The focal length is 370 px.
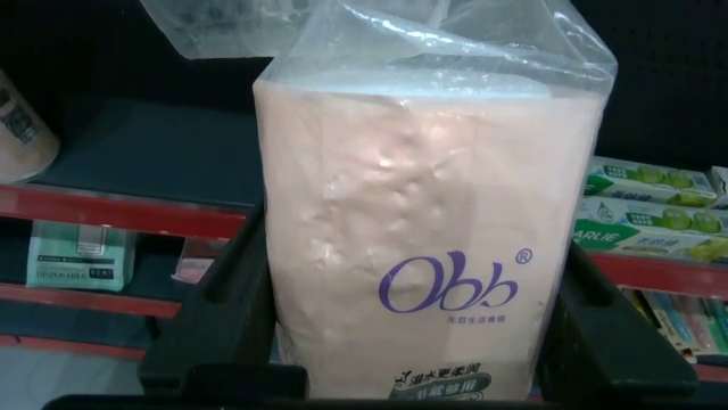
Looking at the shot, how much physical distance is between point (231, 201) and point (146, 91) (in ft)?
0.63

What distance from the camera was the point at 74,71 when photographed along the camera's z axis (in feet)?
1.44

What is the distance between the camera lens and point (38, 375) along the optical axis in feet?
3.68

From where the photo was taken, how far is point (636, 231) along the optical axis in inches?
14.48

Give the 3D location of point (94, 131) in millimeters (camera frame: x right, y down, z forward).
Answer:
(-312, -83, 431)

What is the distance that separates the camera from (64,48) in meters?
0.42

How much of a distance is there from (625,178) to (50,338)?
142.1cm

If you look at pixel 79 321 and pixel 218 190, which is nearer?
pixel 218 190

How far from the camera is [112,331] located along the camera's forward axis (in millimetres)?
1084

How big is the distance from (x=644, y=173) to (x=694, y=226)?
0.07 metres

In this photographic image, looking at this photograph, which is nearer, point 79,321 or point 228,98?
point 228,98

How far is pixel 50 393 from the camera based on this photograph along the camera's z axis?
1092 mm

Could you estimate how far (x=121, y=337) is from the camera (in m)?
1.06

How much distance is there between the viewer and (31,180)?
0.39 metres

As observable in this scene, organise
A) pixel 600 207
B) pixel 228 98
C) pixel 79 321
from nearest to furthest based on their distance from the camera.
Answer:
1. pixel 600 207
2. pixel 228 98
3. pixel 79 321

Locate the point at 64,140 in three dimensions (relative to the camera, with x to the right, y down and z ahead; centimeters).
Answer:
(-33.8, -7.1, 42.0)

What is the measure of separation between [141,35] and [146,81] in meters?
0.05

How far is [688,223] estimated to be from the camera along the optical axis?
0.37 m

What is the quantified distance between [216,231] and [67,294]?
533mm

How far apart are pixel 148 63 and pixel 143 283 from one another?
48.4 cm

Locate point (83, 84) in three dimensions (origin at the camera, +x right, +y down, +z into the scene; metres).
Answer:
(-0.339, -0.143, 0.450)

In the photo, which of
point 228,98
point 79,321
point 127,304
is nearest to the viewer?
point 228,98

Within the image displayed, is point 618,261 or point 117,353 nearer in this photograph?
point 618,261
